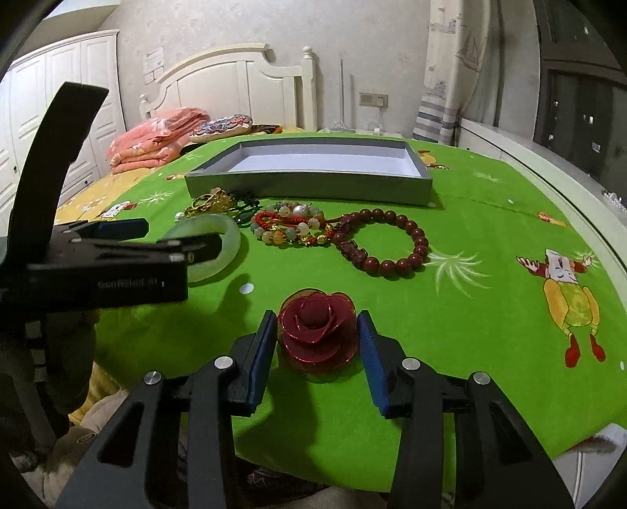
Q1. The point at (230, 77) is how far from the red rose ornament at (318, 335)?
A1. 176.1 centimeters

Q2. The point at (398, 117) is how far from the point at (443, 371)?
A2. 150.5 centimeters

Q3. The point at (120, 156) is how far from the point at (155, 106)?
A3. 61.6 centimeters

